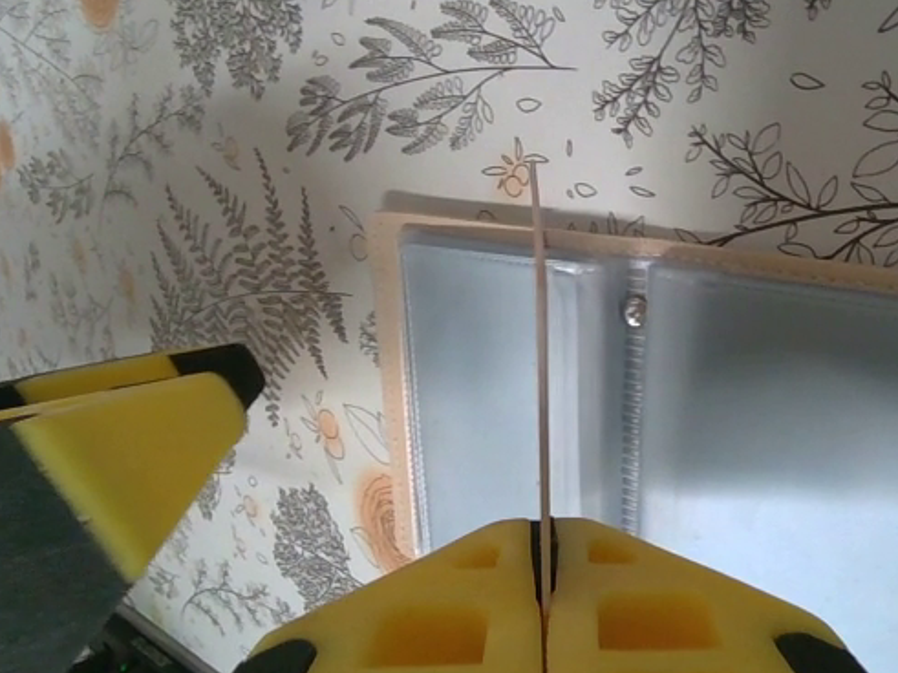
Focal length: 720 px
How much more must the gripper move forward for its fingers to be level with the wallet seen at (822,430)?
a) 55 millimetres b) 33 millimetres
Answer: b
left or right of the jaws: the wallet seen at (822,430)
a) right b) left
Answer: a
